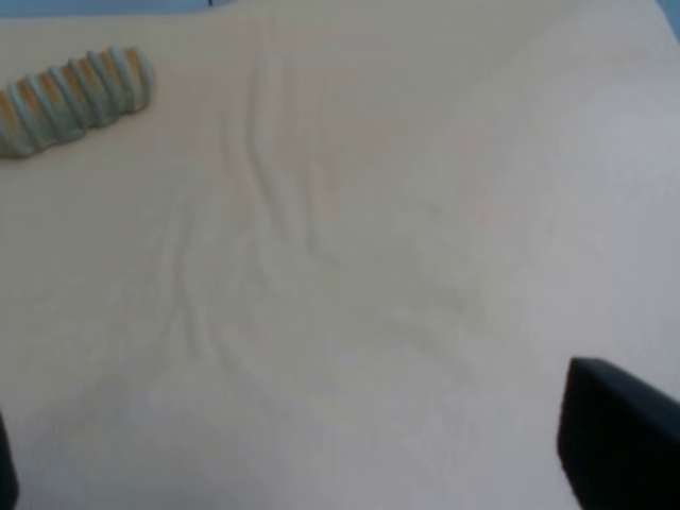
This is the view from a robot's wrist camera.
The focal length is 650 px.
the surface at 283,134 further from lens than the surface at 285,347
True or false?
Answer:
True
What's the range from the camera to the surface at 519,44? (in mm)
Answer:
About 561 mm
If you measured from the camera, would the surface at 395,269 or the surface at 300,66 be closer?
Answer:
The surface at 395,269
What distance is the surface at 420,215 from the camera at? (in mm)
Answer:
About 464 mm
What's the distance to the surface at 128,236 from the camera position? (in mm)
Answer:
About 467 mm
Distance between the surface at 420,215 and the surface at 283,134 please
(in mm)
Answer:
About 134 mm
